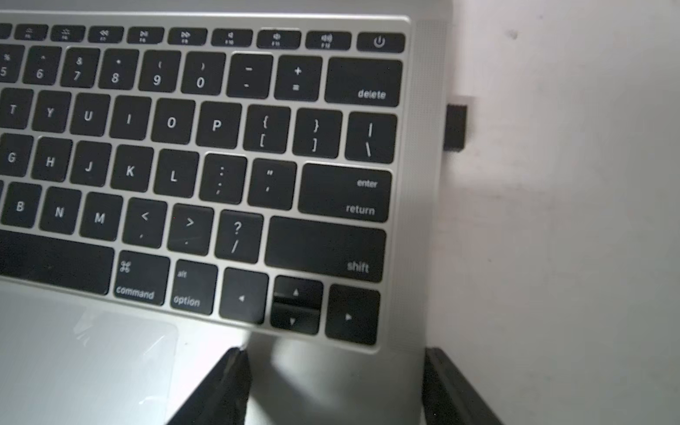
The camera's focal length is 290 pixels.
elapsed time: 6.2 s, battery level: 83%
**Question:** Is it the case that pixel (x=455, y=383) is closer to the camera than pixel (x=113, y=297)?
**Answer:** Yep

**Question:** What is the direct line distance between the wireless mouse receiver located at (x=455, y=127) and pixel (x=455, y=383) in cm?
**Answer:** 7.2 cm

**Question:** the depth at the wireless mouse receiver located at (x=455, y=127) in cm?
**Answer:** 10.0 cm

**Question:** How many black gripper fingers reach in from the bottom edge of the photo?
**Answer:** Two

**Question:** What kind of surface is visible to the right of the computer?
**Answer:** A plain, pale, flat surface

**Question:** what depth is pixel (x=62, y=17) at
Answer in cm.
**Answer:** 11.8 cm

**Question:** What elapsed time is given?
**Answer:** The elapsed time given is 6.2 s.

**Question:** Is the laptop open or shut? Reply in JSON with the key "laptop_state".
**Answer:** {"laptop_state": "open"}

